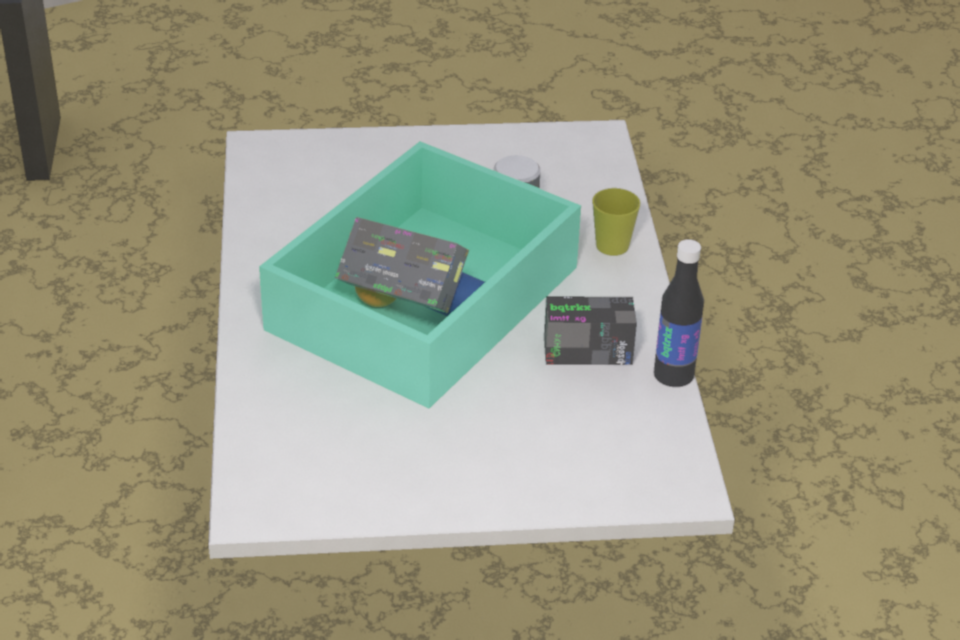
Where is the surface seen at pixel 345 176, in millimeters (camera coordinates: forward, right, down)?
(2916, -223, -238)

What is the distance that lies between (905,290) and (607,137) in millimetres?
1131

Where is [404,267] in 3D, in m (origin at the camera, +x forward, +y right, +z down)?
(2.526, -0.109, -0.075)

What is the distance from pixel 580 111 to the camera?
439.5cm

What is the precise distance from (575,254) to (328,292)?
1.419ft

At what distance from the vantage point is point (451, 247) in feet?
8.19

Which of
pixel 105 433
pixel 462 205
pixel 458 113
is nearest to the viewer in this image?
pixel 462 205

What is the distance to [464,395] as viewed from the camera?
250.2cm

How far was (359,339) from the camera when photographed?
2.48 metres

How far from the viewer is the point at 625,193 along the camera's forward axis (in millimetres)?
2757

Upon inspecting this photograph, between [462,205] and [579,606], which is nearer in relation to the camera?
[462,205]

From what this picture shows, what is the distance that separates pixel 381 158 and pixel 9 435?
1.03 meters

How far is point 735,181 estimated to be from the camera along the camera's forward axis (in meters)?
4.17

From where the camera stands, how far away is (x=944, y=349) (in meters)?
3.71

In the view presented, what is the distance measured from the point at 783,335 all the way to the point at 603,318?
1.30 meters

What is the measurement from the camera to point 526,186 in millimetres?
2697

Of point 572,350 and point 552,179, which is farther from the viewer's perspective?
point 552,179

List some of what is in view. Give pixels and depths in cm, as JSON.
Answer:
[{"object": "box", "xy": [402, 264], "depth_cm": 252.9}, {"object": "cup", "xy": [614, 219], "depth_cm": 270.7}]
